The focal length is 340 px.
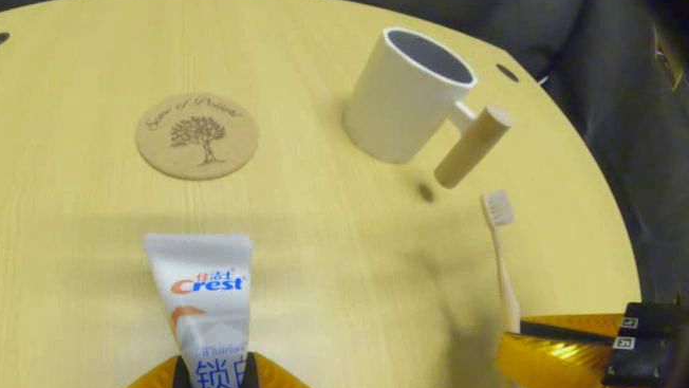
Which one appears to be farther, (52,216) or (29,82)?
(29,82)

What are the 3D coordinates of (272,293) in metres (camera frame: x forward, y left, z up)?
(0.192, 0.041, -0.068)

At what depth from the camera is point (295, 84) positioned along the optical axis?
1.088 feet

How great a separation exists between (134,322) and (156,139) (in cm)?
15.6

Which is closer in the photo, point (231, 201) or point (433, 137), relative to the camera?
point (231, 201)

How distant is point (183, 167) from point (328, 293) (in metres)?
0.14

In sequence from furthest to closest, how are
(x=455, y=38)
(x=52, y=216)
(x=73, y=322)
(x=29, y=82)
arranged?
(x=455, y=38) → (x=29, y=82) → (x=52, y=216) → (x=73, y=322)

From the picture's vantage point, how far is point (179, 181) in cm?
21.2

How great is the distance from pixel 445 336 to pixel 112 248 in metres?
0.24

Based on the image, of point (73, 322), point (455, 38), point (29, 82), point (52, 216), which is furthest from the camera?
point (455, 38)

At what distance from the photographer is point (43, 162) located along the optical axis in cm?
17.7

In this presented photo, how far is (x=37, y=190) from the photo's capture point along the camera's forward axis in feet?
0.53

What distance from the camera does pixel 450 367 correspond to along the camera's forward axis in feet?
0.70

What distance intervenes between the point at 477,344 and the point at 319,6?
1.909 ft

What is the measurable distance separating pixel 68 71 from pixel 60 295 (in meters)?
0.28

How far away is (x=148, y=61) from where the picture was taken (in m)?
0.29

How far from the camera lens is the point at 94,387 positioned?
0.12 metres

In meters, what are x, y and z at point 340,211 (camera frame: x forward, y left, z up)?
(0.250, 0.003, -0.015)

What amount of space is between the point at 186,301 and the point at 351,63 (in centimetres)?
37.6

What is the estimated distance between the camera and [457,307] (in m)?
0.24

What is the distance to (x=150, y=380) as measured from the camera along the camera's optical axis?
94 mm

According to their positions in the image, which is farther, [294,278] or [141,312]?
[294,278]

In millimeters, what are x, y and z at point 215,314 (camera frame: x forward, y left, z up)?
(112, 46, -52)
